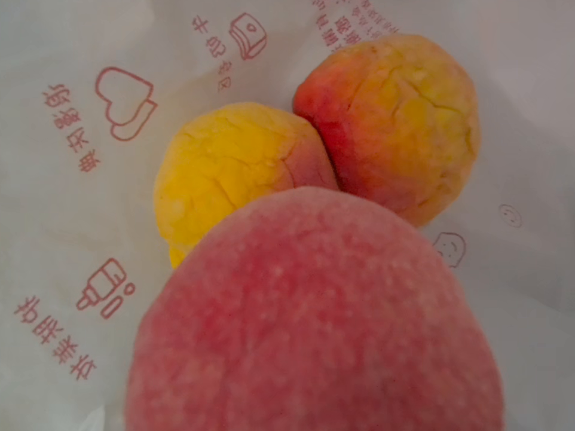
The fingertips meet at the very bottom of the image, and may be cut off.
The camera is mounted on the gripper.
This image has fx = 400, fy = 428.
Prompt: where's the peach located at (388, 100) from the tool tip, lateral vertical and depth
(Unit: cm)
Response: Right: 2.5 cm, up: 5.3 cm and forward: 6.8 cm

